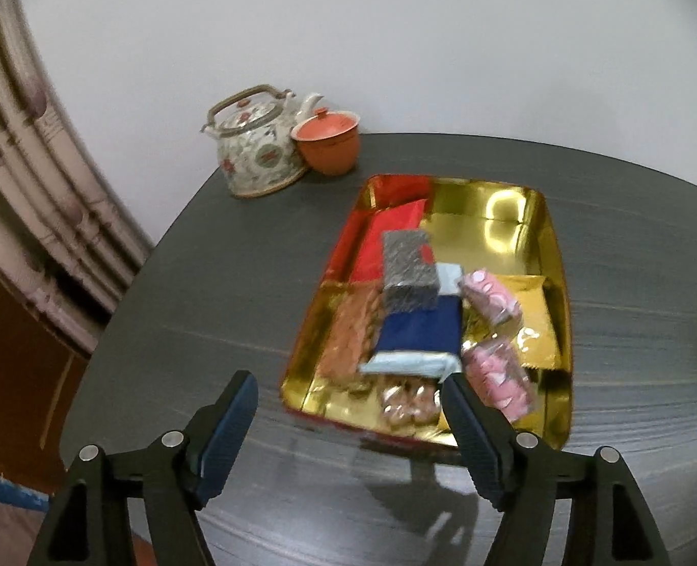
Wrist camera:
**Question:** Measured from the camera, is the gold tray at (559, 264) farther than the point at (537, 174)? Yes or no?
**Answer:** no

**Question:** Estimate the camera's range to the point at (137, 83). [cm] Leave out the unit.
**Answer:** 43.9

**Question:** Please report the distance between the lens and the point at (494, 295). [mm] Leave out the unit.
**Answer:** 182

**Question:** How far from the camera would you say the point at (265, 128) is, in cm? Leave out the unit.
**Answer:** 35.8

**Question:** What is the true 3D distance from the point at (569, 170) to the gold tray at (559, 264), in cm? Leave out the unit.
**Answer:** 25.8

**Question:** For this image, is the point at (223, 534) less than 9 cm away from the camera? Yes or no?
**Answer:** no

